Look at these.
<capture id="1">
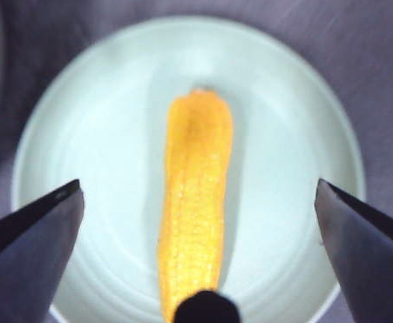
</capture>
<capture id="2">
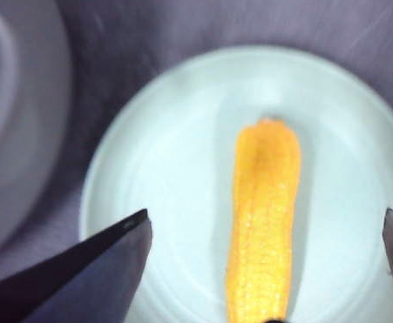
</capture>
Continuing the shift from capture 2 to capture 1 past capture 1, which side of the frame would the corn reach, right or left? Left
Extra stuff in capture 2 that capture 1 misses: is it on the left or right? Left
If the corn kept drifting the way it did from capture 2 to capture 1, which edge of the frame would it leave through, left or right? Left
